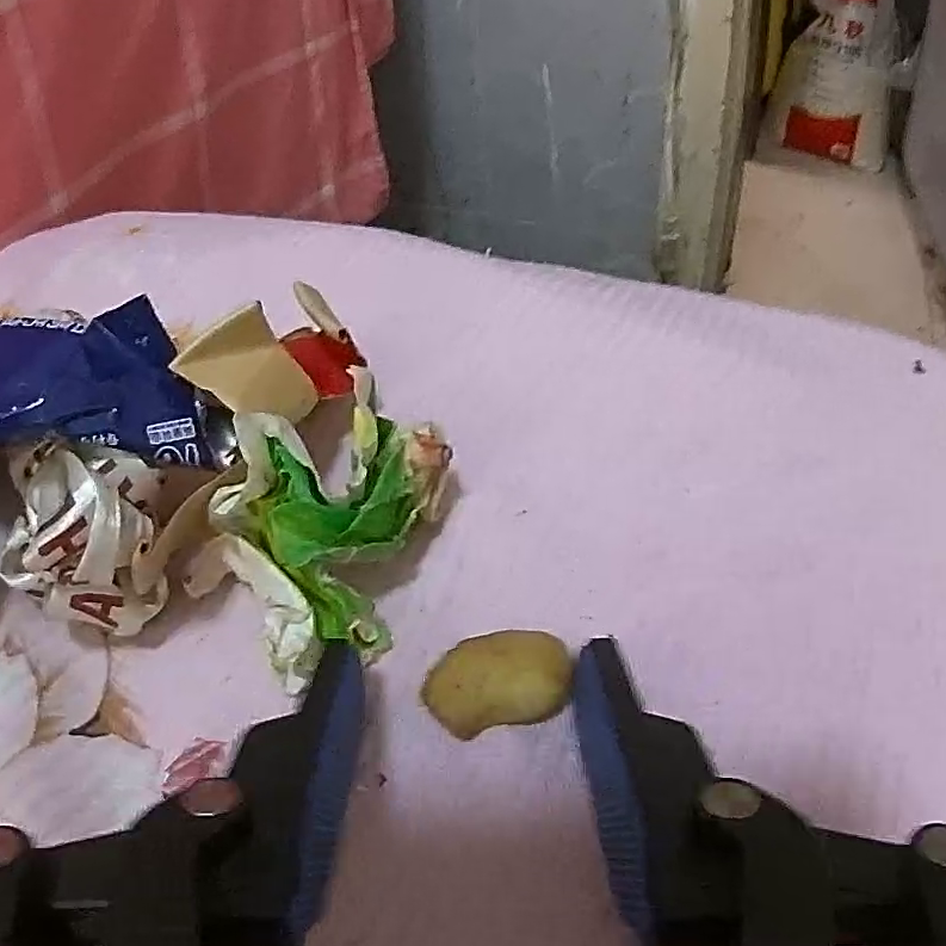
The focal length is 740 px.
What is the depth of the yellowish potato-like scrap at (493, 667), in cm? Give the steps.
Real size ~ 1.6 cm
Opposite edges: (486, 634), (508, 726)
Size in the image = sqrt((508 - 486)**2 + (726 - 634)**2) = 95 px
Depth = focal length * real size / size in the image = 740 * 1.6 / 95 = 12.5 cm
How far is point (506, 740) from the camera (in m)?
0.114
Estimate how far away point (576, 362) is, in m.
0.173
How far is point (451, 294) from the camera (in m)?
0.197
